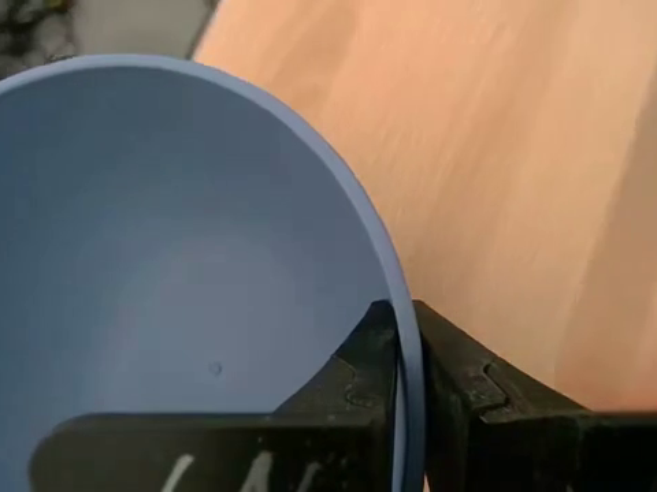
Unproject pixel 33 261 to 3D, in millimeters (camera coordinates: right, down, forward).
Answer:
(-93, 5, 146)

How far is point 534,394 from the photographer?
2.39 inches

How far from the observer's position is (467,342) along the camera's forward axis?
8.0 cm

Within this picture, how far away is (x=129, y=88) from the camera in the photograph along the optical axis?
0.117 meters

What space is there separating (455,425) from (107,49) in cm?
206.7

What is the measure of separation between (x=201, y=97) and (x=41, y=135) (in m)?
0.051

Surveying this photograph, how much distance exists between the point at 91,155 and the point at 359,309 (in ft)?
0.296

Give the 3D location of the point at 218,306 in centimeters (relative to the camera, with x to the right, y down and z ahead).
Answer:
(-3.5, 2.0, 14.7)

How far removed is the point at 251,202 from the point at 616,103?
4.80 inches

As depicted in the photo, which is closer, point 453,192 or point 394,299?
point 394,299

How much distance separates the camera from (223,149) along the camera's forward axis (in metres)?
0.126

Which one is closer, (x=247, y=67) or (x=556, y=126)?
(x=556, y=126)

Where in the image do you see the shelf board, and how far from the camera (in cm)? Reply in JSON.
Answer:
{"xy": [576, 163], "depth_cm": 13.8}

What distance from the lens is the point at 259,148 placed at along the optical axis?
120 millimetres

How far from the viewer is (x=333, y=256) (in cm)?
12.5

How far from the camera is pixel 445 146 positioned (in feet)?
0.509

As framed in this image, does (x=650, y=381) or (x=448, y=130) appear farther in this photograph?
(x=650, y=381)

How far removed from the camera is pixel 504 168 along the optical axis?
14.6cm
